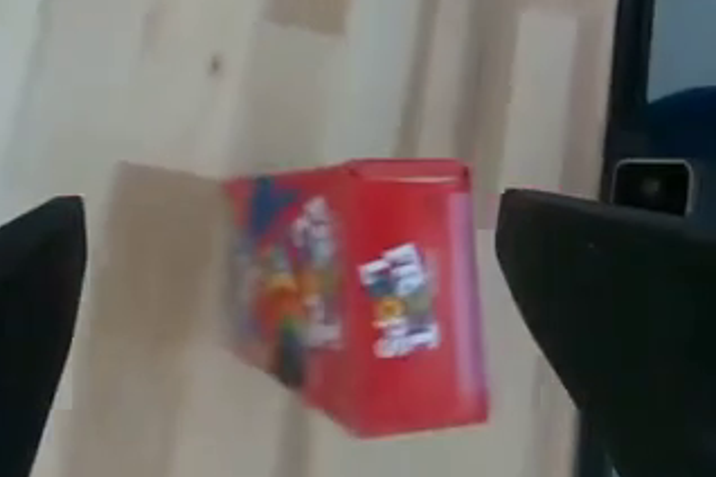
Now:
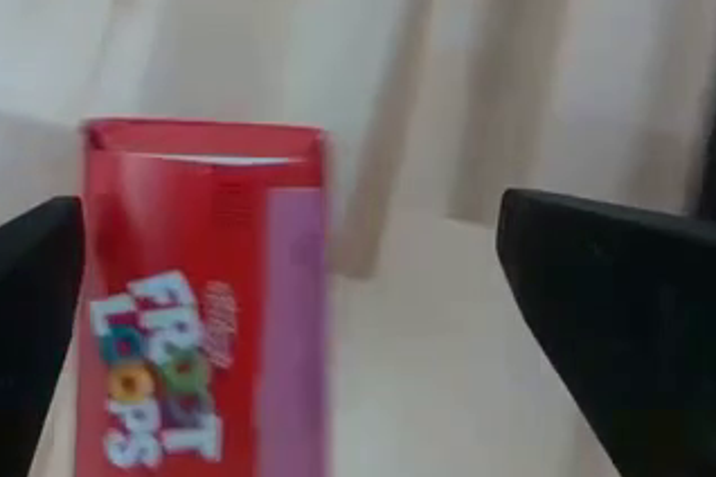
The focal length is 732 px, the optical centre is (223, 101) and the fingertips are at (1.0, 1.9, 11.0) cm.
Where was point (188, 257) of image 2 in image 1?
[411, 241]
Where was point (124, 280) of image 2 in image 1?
[379, 250]
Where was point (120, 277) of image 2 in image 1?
[376, 249]
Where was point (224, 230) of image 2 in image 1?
[430, 219]
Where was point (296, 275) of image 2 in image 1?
[464, 248]
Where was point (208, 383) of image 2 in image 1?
[430, 306]
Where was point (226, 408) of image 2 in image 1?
[440, 319]
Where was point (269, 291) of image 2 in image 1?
[453, 254]
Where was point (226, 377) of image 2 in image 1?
[439, 302]
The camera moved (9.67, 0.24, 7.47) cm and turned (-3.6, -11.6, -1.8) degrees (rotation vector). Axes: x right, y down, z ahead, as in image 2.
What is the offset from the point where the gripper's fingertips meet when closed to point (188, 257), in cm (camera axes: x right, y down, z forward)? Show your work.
Same point in image 1: (411, 241)
Lens distortion: small
Without the rotation = (411, 241) rotated by (3.6, 11.6, 1.8) degrees = (573, 211)
Parallax in x = 573 - 188 = 385 px
Pixels from centre = 573 - 223 = 350 px
Depth = (focal length * move right - pixels from centre * move ahead) / parallax = (732 * 9.67 - 350 * 7.47) / 385 = (7078.44 - 2614.5) / 385 = 4463.94 / 385 = 11.6 cm
Right of the camera = (x - centre x) * depth / focal length = (188 - 223) * 11.6 / 732 = -0.6 cm
Down from the camera = (y - centre y) * depth / focal length = (257 - 101) * 11.6 / 732 = 2.5 cm
From the fingertips = (right, down, depth) - fingertips = (-0.6, 2.5, 11.6) - (1.0, 1.9, 11.0) = (-1.6, 0.6, 0.6) cm
Would the fingertips close on that exact spot? yes
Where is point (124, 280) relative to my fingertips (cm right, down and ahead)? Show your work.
Same point in image 1: (379, 250)
Lens distortion: small
Without the rotation = (379, 250) rotated by (3.6, 11.6, 1.8) degrees = (536, 218)
Parallax in x = 536 - 124 = 412 px
Pixels from centre = 536 - 223 = 313 px
Depth = (focal length * move right - pixels from centre * move ahead) / parallax = (732 * 9.67 - 313 * 7.47) / 412 = (7078.44 - 2338.11) / 412 = 4740.33 / 412 = 11.5 cm
Right of the camera = (x - centre x) * depth / focal length = (124 - 223) * 11.5 / 732 = -1.6 cm
Down from the camera = (y - centre y) * depth / focal length = (280 - 101) * 11.5 / 732 = 2.8 cm
From the fingertips = (right, down, depth) - fingertips = (-1.6, 2.8, 11.5) - (1.0, 1.9, 11.0) = (-2.6, 0.9, 0.5) cm
Would the fingertips close on that exact spot? maybe
